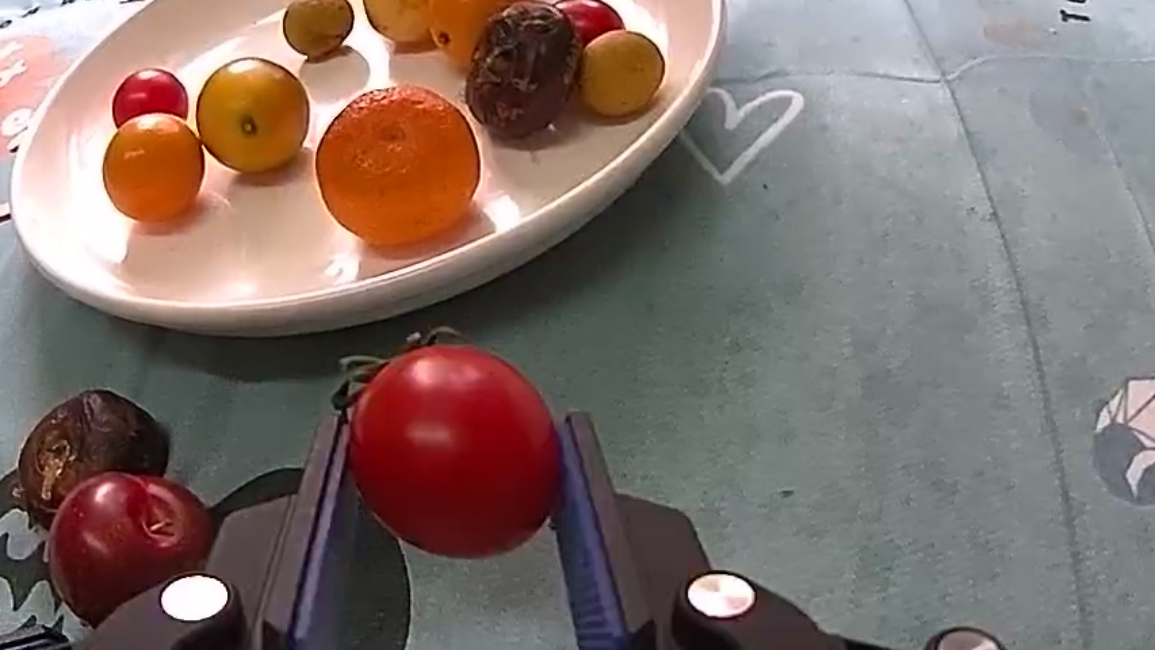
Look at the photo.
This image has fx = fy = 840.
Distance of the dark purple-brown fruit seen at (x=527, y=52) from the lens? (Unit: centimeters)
24.1 centimeters

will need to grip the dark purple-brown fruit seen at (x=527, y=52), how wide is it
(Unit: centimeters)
3.1 centimeters

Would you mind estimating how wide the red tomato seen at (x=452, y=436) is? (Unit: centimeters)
2.8 centimeters

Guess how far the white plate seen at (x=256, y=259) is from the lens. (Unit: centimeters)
24.7 centimeters

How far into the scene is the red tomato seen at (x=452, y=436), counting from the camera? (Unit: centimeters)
10.5 centimeters

